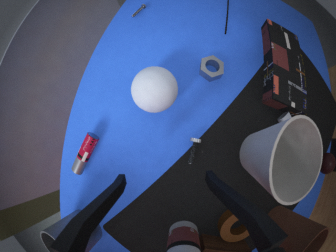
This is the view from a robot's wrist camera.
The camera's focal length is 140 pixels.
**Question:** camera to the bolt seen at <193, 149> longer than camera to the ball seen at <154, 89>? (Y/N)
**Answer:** Y.

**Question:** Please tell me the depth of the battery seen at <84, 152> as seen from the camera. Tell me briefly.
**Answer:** 6.9 in.

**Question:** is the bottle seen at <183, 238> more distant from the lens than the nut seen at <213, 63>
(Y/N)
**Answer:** N.

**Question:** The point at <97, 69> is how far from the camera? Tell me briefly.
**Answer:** Estimated at 8.1 in.

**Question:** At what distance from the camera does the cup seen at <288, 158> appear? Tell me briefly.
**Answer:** 5.0 in from the camera.

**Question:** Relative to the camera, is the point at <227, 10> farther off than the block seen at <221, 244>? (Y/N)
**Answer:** Y.

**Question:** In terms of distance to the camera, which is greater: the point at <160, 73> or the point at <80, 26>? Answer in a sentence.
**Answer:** The point at <80, 26> is deeper.

